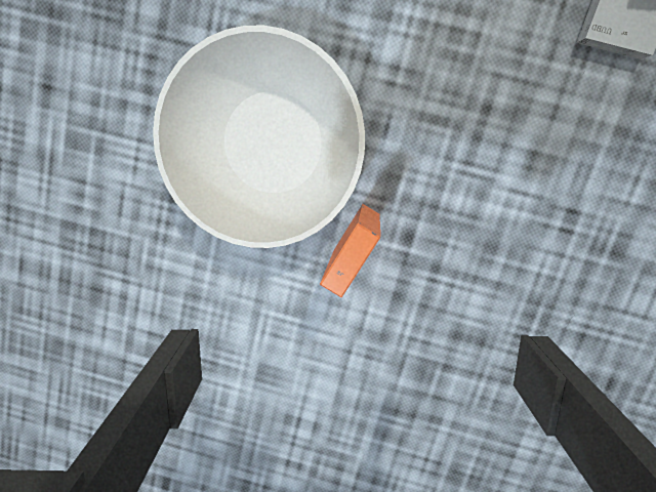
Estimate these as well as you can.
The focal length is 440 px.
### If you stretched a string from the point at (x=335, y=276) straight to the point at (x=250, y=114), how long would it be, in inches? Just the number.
4.8

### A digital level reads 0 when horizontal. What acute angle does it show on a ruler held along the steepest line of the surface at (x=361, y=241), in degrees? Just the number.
0

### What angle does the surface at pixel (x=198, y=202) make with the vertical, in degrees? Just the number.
22

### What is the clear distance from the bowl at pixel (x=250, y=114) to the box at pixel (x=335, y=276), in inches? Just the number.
0.4

